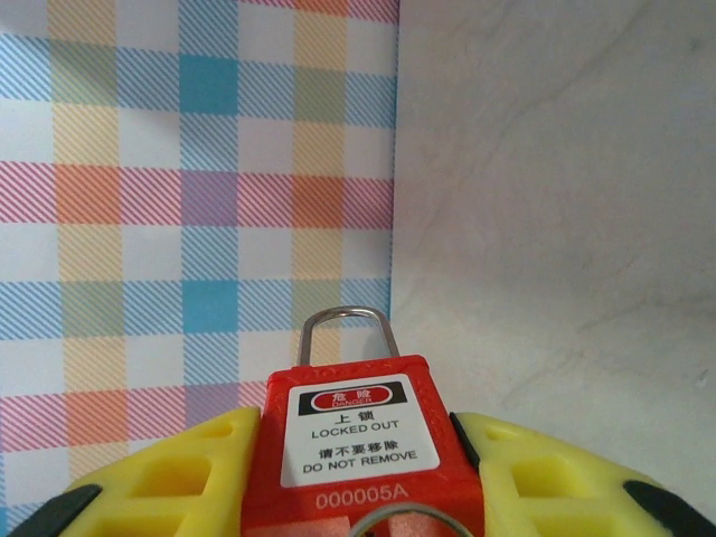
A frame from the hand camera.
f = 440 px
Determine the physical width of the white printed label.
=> ~26 mm
